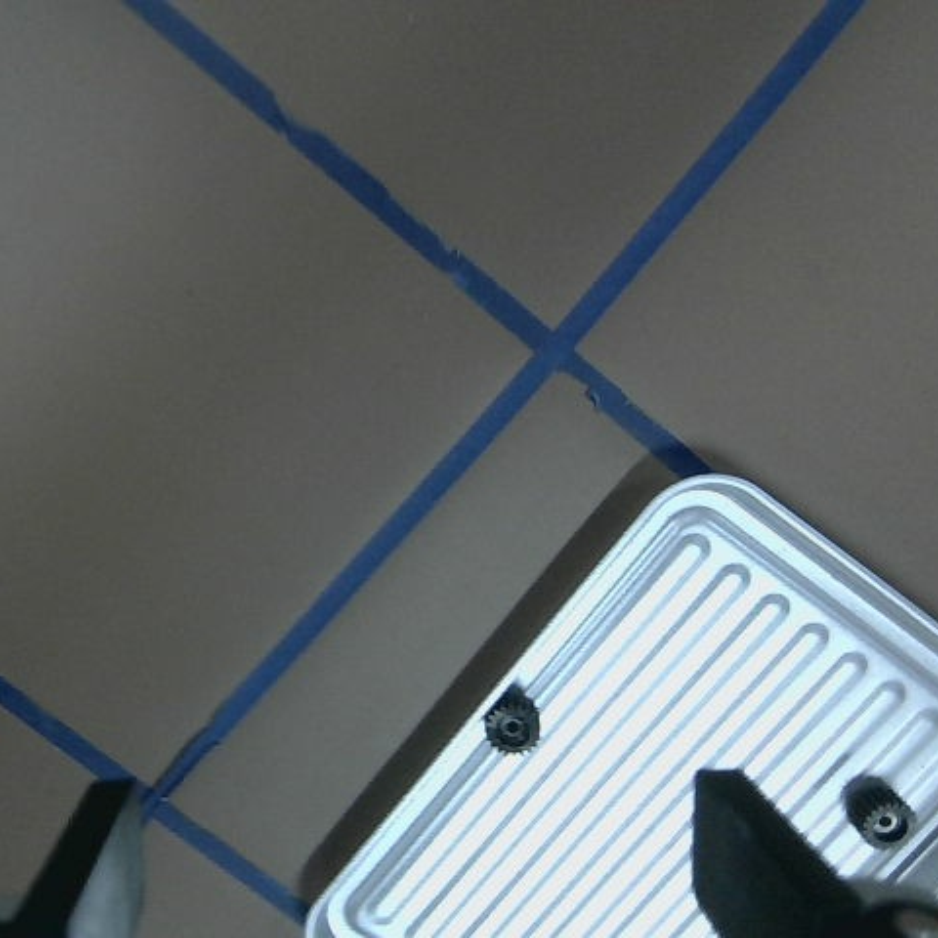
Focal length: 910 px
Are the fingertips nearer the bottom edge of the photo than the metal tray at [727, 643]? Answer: Yes.
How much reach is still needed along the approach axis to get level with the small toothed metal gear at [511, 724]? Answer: 7 in.
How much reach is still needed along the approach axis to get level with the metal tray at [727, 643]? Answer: 7 in.
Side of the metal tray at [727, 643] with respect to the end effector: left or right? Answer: Right.
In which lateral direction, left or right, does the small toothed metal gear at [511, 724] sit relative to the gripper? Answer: Right.
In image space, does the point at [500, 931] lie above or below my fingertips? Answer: Below.
